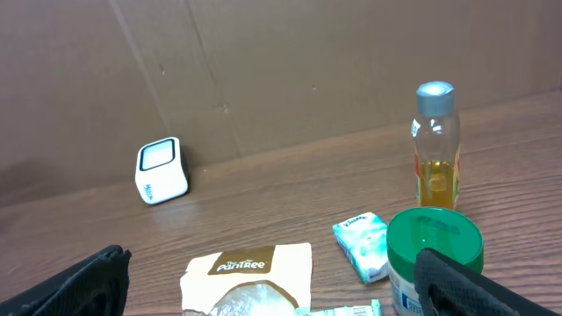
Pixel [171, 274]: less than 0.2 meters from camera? Nope.
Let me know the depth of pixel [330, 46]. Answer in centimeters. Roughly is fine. The estimated depth of pixel [330, 46] from the camera is 54 centimeters.
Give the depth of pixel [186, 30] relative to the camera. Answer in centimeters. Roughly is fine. From the viewpoint of this photo, pixel [186, 30] is 55 centimeters away.
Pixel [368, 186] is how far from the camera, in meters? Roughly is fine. In camera coordinates, pixel [368, 186] has a depth of 0.43 meters.
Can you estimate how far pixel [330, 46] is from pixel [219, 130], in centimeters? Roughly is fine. The Euclidean distance from pixel [219, 130] to pixel [330, 46] measures 29 centimeters.
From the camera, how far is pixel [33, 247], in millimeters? The estimated depth of pixel [33, 247] from the camera is 530 millimeters.
